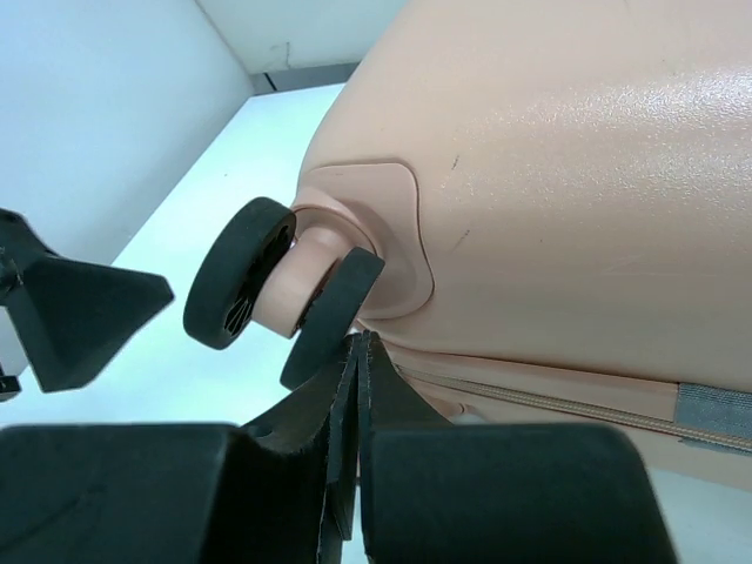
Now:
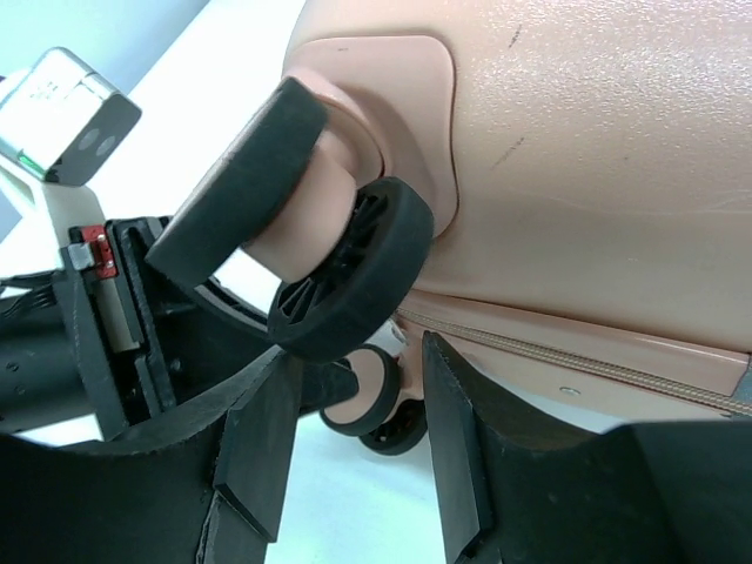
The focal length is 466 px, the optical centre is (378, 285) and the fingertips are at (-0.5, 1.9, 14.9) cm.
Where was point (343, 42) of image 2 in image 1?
[339, 169]
